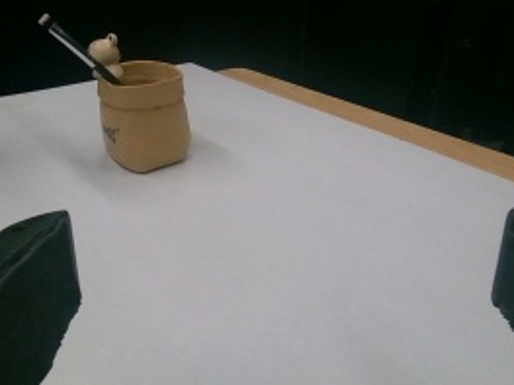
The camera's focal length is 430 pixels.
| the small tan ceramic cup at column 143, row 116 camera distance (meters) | 0.340 |
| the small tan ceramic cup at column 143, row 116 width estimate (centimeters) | 7.0 |
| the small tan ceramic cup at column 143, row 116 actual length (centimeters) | 10.4 |
